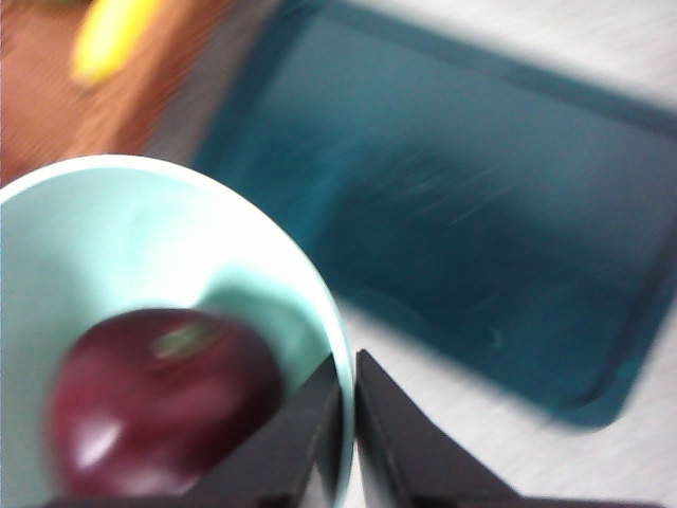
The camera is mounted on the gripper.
Operator: How far does the camera sit from pixel column 270, row 177, in inches? Digits only.
Robot: 11.0
Operator: Is pixel column 230, row 361 more remote from the camera than pixel column 150, row 78?
Robot: No
Operator: Does pixel column 654, row 369 appear closer to the camera than the plum at column 160, row 397 in this picture?
Robot: No
Operator: How much distance separates the camera from pixel column 197, row 421, in inches? Digits only.
Robot: 4.6
